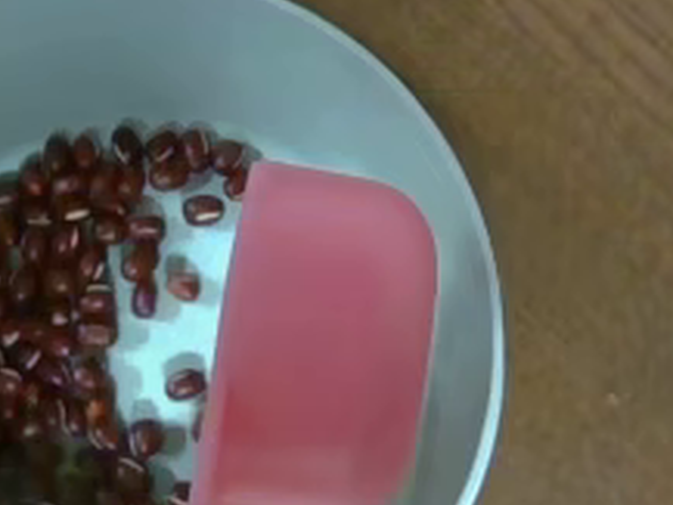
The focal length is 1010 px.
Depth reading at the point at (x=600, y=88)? 10.2 in
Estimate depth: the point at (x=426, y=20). 10.2 in
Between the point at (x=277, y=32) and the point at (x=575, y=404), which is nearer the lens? the point at (x=277, y=32)
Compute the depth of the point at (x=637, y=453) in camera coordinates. 9.6 in
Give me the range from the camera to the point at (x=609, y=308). 9.8 in
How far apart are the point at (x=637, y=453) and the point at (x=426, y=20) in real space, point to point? 4.6 in
